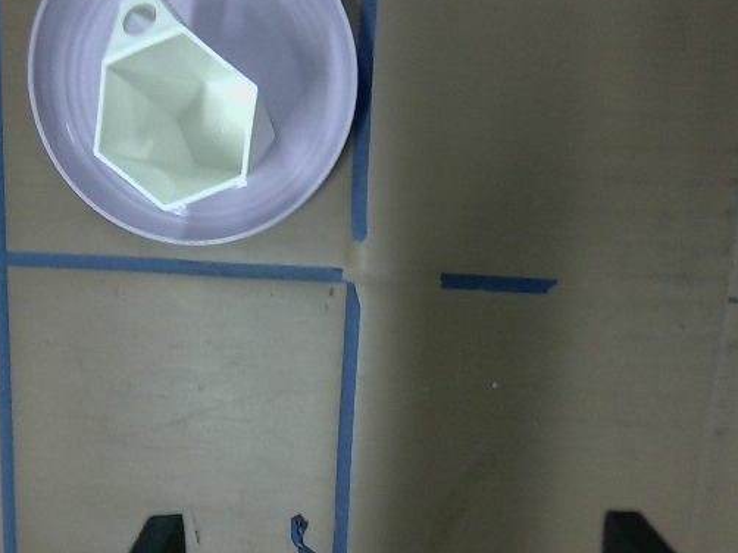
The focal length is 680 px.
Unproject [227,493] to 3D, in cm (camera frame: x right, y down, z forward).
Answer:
(-10.0, 15.2, 47.5)

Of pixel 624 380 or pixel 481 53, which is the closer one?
pixel 481 53

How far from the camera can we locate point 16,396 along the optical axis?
1.534 ft

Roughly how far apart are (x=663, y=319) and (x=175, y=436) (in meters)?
0.335

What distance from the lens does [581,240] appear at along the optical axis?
0.435 meters

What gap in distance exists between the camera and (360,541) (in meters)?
0.478

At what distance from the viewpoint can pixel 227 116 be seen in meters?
0.420

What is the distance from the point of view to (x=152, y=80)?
36.4cm

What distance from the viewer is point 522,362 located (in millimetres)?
451

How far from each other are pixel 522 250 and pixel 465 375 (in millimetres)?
91

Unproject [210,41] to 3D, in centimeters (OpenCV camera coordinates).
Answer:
(-9.8, -14.5, 41.6)

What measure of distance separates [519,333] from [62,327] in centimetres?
30.7

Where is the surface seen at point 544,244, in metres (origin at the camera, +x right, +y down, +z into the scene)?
(0.112, -0.020, 0.436)

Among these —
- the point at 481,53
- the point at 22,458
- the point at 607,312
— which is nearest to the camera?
the point at 481,53

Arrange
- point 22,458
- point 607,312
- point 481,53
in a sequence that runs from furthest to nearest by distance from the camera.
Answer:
point 22,458, point 607,312, point 481,53

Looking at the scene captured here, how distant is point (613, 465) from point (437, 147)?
242mm

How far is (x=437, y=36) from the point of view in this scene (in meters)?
0.415

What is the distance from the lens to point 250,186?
0.427m

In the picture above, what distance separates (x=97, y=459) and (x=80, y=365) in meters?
0.069

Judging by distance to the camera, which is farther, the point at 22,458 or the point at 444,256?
the point at 22,458

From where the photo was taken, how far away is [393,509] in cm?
47.3

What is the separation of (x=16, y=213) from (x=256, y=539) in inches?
10.92
